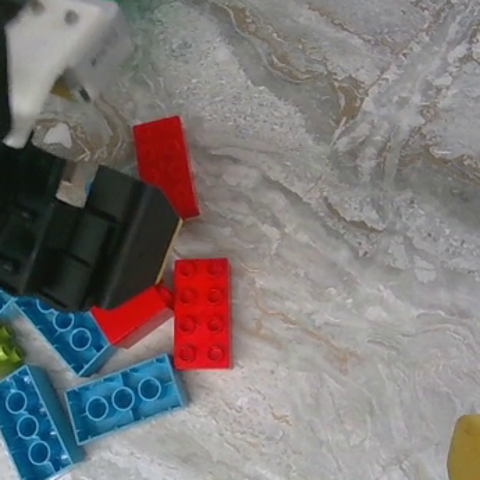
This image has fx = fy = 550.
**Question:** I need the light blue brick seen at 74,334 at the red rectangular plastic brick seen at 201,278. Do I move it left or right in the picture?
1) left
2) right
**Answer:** 2

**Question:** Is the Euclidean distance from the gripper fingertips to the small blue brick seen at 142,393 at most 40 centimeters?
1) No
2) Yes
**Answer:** 2

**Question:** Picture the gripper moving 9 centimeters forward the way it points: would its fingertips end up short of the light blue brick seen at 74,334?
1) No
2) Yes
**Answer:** 2

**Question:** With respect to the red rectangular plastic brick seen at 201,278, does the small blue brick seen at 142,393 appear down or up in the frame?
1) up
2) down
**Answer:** 2

